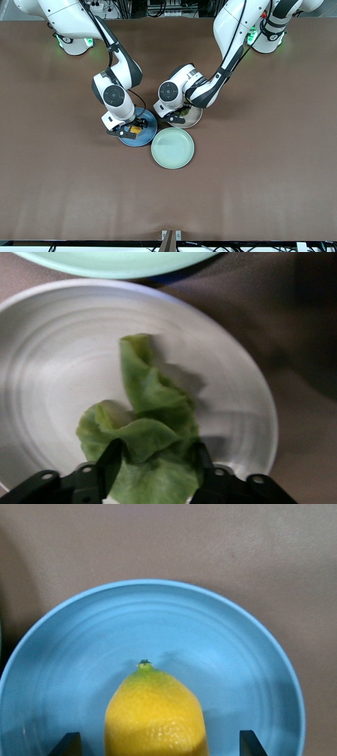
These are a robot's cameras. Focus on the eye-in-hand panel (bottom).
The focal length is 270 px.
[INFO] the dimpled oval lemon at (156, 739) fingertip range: 3 centimeters.
